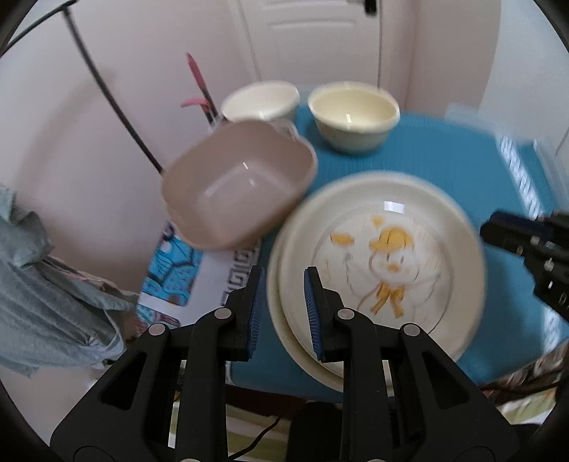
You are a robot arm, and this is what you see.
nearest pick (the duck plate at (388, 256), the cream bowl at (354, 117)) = duck plate
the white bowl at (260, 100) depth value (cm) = 33.7
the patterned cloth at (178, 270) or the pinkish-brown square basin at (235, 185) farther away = pinkish-brown square basin
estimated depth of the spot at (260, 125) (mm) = 266
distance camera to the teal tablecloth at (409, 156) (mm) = 281
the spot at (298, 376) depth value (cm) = 16.6
